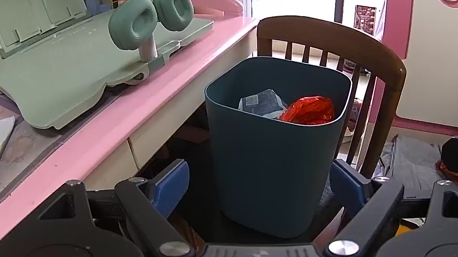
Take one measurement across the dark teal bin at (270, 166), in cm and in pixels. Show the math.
Physical span ~ 34.7 cm
Opposite edges: (243, 224), (286, 60)
Span in the image = sqrt((286 - 243)**2 + (224 - 60)**2) = 170 px
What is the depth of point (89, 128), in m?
0.364
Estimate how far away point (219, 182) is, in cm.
51.4
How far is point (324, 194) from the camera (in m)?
0.649
